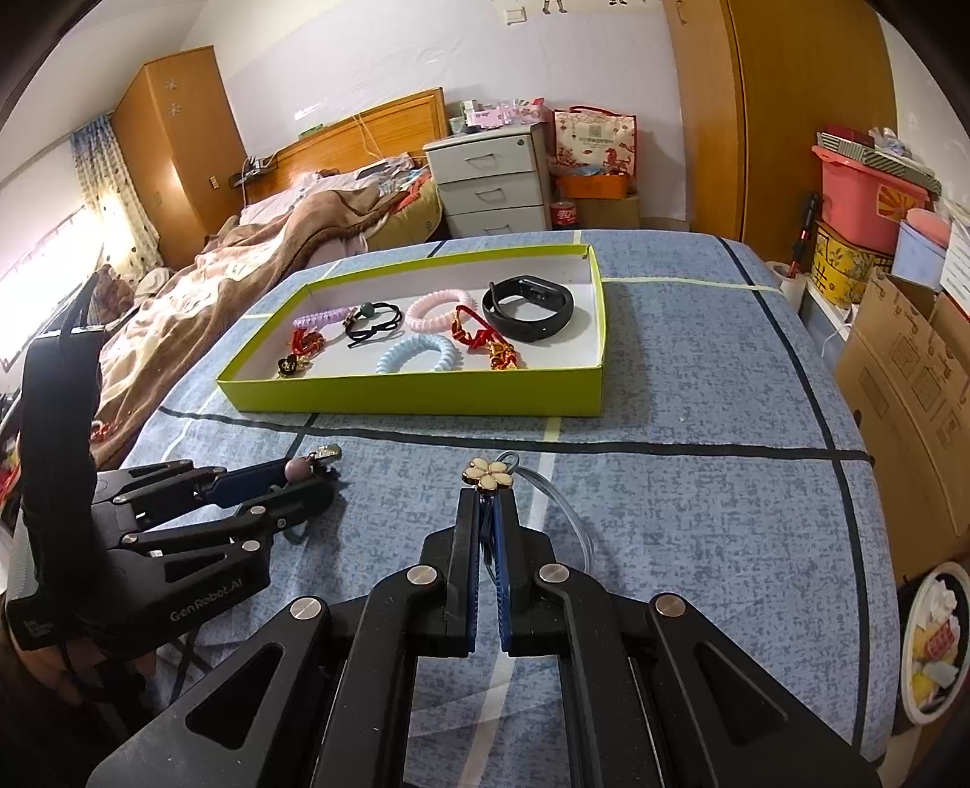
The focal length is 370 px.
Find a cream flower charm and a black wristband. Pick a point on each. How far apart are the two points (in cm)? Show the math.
Cream flower charm: at (490, 477), depth ~ 12.4 cm
Black wristband: at (537, 291), depth ~ 25.2 cm
Offset across the image ~ 11.1 cm
Depth offset = 25.2 - 12.4 = 12.8 cm
Distance = sqrt(offset across the image**2 + depth offset**2) = sqrt(11.1**2 + 12.8**2) = 16.9 cm
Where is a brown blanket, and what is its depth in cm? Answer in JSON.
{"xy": [173, 329], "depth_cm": 61.1}
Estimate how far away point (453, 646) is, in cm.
6.5
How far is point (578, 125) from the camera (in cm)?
115.2
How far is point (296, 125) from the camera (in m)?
1.494
